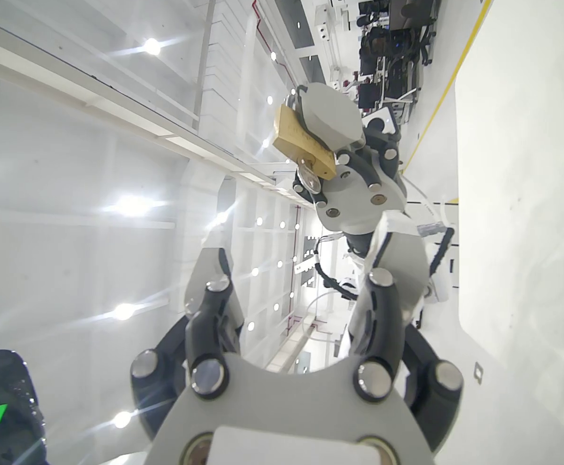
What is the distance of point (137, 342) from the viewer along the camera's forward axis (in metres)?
3.155

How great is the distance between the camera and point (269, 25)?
454.2 cm

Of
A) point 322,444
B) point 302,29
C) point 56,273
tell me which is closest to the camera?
point 322,444

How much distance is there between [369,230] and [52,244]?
11.100ft

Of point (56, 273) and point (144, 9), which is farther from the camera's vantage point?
point (144, 9)

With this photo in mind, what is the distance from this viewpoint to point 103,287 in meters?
2.821

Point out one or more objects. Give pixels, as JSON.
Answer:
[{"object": "shackle", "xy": [289, 99]}, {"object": "key", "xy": [309, 179]}]

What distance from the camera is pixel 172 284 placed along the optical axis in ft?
11.864

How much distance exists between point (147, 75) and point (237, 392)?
413.9cm

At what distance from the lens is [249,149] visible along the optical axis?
15.837ft

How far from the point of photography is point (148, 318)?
3295mm

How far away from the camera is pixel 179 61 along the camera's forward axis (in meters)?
3.376

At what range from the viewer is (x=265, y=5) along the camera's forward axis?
4.352 metres

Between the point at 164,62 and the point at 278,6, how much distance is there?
3128 mm

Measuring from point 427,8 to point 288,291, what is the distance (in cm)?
637.1

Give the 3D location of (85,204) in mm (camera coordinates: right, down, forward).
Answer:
(-2331, -332, 2616)

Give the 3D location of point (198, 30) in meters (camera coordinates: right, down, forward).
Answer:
(-1.393, -3.383, 3.530)

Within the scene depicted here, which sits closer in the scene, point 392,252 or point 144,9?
point 392,252
